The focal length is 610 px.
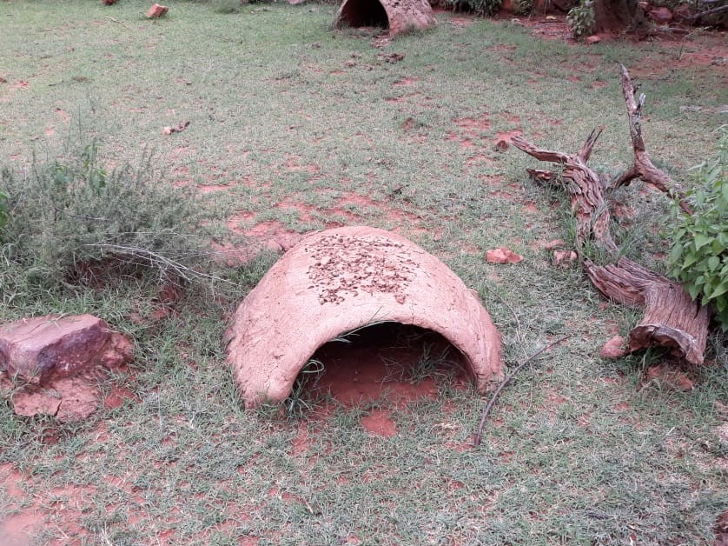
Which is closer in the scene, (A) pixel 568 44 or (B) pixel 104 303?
(B) pixel 104 303

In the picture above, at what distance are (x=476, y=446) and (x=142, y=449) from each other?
1334 millimetres

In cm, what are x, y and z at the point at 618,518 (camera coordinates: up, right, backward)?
(-87, 90, -215)

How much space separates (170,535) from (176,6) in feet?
34.8

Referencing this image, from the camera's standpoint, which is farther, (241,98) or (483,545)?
(241,98)

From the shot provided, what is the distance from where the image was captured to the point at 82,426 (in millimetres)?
2516

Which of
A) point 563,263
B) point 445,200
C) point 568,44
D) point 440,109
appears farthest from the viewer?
point 568,44

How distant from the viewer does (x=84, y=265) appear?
9.88 feet

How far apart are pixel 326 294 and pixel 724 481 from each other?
172 centimetres

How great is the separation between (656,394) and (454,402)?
902mm

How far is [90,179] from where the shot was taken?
324cm

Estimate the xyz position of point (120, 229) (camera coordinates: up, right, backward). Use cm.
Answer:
(22, -123, -307)

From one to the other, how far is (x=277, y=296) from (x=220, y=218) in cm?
98

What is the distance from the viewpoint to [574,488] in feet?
7.48

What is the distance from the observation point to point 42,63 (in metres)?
7.42

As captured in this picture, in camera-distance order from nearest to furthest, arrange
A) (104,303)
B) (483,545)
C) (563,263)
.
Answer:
(483,545) < (104,303) < (563,263)

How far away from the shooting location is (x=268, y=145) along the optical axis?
5340mm

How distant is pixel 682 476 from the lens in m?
2.33

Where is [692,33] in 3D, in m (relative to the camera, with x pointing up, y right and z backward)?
(3.46, 4.76, -8.82)

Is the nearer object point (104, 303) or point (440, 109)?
point (104, 303)

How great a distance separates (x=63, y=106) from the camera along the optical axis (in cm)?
610

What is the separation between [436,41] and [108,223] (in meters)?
6.46

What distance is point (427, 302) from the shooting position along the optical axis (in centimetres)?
264
